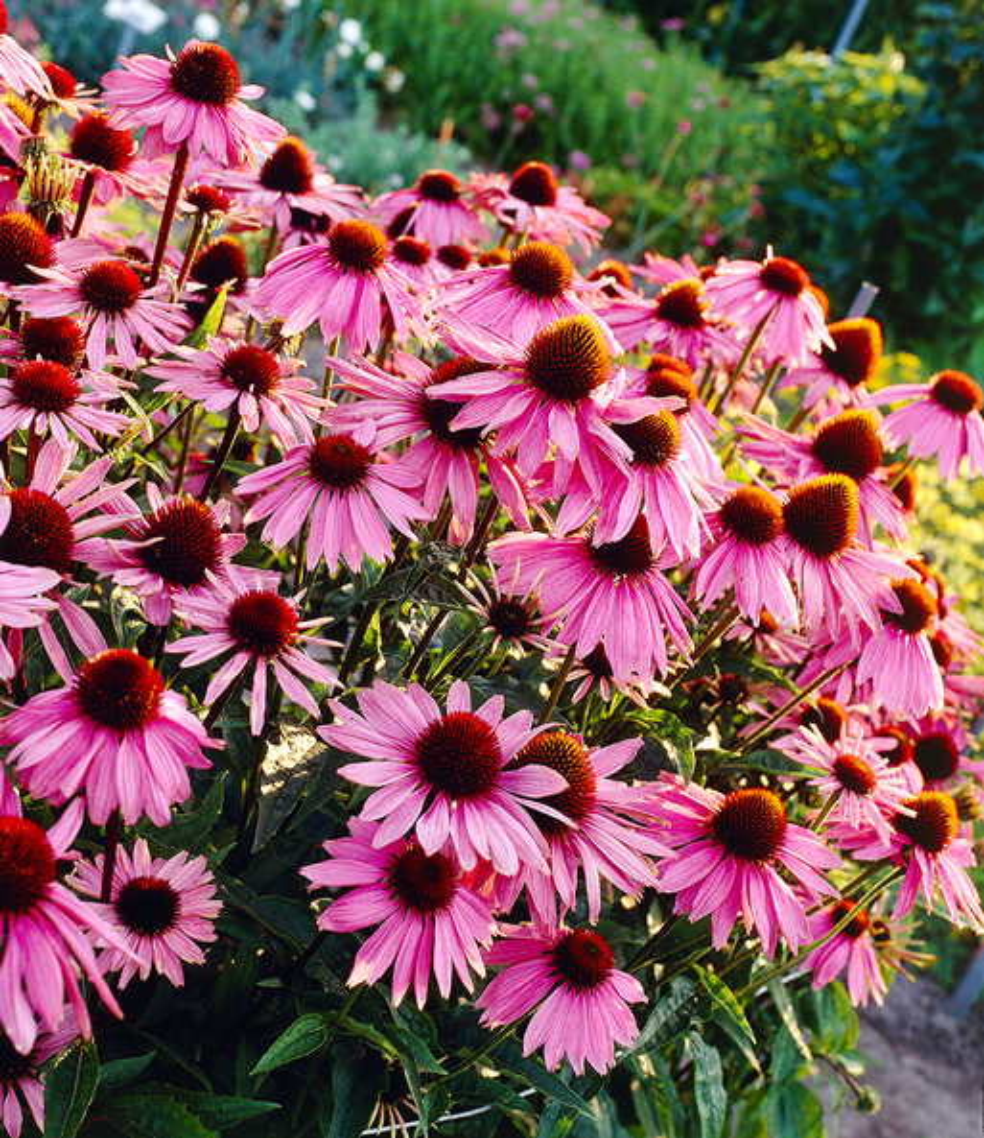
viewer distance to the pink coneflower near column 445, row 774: 576 millimetres
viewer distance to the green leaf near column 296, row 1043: 614 millimetres
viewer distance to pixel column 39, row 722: 531 millimetres
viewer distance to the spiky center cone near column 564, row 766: 611 millimetres
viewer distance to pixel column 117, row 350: 668 millimetres
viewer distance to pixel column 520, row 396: 599 millimetres
